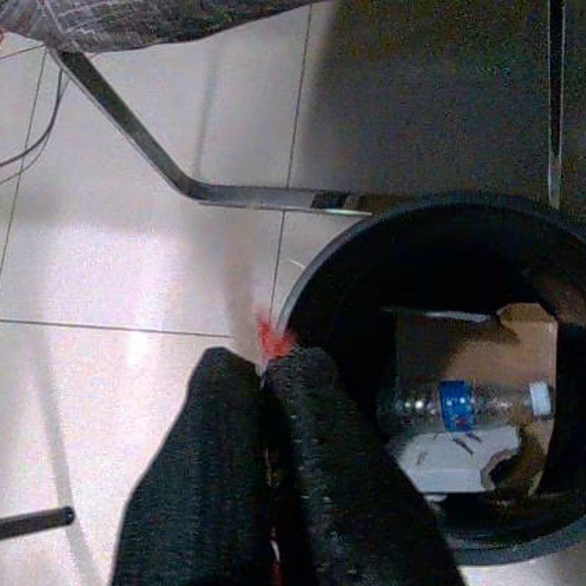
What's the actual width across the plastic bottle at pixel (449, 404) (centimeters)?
About 4.7 centimeters
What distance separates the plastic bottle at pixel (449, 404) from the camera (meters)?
About 0.532 meters
